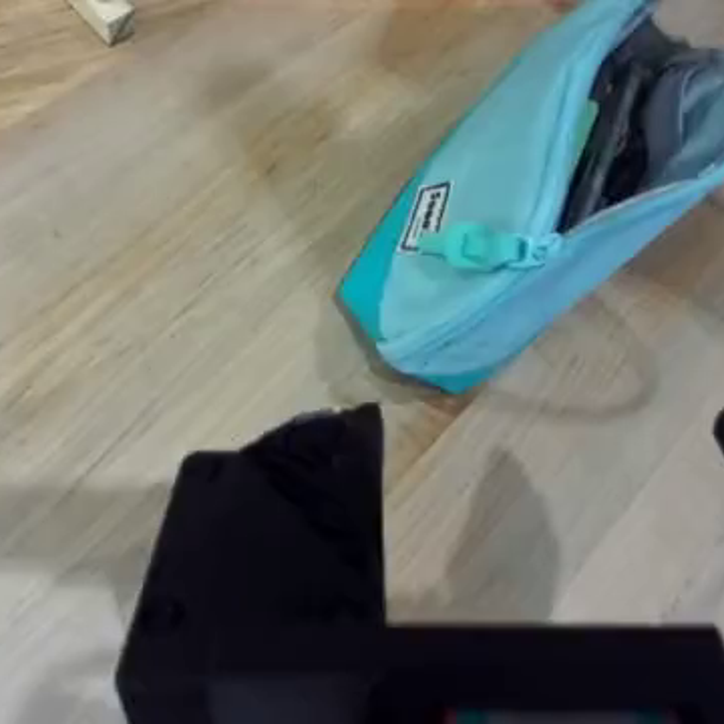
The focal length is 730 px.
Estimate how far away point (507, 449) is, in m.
0.346
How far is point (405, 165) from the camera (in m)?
0.368
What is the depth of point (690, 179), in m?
0.289
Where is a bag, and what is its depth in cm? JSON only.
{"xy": [608, 131], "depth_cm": 35.8}
